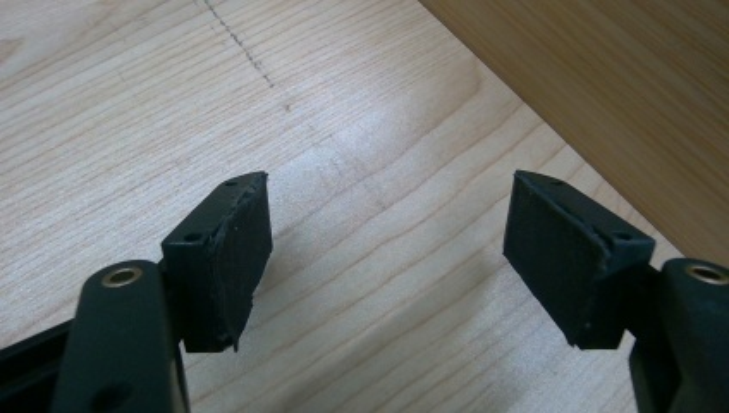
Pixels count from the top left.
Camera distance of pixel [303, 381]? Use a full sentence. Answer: The camera is separated from pixel [303, 381] by 0.096 meters.
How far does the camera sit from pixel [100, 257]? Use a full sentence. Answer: By my estimate, pixel [100, 257] is 0.104 meters from the camera.
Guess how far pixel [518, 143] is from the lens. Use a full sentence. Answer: The image puts pixel [518, 143] at a depth of 0.125 meters.
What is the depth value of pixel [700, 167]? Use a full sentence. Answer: Pixel [700, 167] is at a depth of 0.096 meters.
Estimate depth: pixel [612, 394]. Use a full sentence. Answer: Measured from the camera, pixel [612, 394] is 0.099 meters away.
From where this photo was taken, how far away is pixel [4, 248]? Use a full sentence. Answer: The image puts pixel [4, 248] at a depth of 0.103 meters.
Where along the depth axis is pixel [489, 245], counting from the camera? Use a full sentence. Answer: The depth at pixel [489, 245] is 0.112 meters.
